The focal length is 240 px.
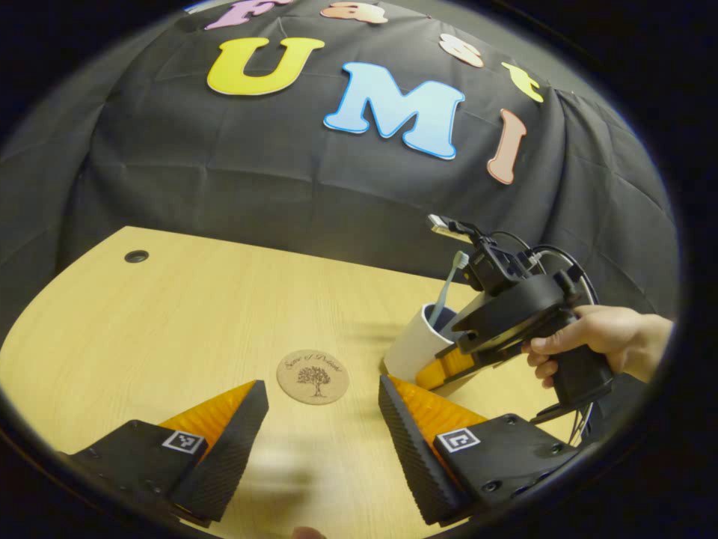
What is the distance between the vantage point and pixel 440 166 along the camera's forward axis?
0.698 metres

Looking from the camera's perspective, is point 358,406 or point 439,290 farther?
point 439,290

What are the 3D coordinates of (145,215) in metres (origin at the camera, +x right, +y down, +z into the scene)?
(-0.753, -0.233, 0.584)

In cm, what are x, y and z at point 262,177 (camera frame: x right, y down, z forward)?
(-28.2, -32.2, 63.1)

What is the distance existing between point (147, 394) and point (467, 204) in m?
0.974

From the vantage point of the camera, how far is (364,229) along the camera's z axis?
76.3 cm

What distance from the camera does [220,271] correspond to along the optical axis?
416mm

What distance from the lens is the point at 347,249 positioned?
78.4 centimetres

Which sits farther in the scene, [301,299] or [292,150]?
[292,150]

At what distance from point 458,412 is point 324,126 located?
0.777 meters

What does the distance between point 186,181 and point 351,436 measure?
0.848m

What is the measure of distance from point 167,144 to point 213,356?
2.583ft

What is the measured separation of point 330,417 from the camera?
0.755 ft

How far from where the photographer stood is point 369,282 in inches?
23.04

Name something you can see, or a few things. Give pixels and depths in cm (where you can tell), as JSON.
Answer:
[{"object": "wooden tabletop", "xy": [182, 321], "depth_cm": 27.0}, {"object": "white cup", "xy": [415, 345], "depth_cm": 28.6}, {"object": "pale green toothbrush", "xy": [448, 284]}, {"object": "round cork coaster", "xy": [313, 376], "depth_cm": 27.7}]

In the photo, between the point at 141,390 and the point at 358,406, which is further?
the point at 358,406

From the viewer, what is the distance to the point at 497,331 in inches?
6.96

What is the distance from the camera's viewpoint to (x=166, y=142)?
48.7 centimetres
